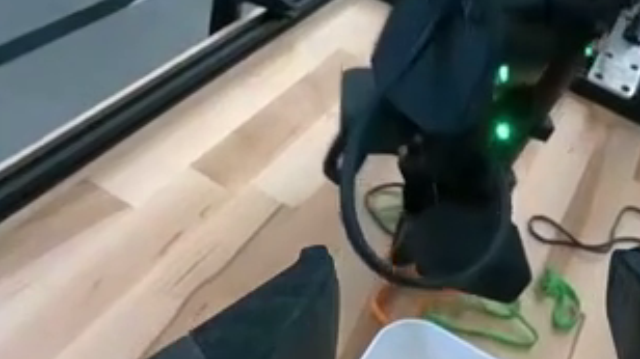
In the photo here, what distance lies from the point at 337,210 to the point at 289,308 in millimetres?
426

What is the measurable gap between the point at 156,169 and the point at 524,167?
1.006ft

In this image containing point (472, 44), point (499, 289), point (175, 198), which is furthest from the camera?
point (175, 198)

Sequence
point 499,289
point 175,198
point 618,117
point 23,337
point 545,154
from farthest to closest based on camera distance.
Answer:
1. point 618,117
2. point 545,154
3. point 175,198
4. point 23,337
5. point 499,289

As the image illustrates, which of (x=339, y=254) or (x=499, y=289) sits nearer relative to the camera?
(x=499, y=289)

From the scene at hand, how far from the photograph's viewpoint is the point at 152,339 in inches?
16.30

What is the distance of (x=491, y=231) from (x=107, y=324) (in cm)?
23.3

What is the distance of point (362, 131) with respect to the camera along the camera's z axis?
0.344 meters

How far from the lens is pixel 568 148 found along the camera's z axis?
23.93 inches

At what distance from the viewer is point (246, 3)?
660 millimetres

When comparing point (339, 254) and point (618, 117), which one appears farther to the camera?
point (618, 117)

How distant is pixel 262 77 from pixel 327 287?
529 mm

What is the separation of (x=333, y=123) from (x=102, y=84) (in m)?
1.469

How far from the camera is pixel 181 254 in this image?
46.0cm

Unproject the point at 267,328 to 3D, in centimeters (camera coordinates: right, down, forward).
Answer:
(-0.6, 1.7, 7.9)

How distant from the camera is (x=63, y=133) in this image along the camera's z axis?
502 mm

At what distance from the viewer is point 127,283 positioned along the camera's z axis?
0.439m

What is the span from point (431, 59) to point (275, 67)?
0.349 metres

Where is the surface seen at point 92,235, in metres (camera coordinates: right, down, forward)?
(-0.145, 0.036, 0.461)

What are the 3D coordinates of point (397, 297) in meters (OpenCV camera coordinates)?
(0.054, 0.081, 0.460)

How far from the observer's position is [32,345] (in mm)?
402

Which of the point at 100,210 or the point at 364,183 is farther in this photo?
the point at 364,183

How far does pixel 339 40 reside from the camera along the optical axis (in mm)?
672
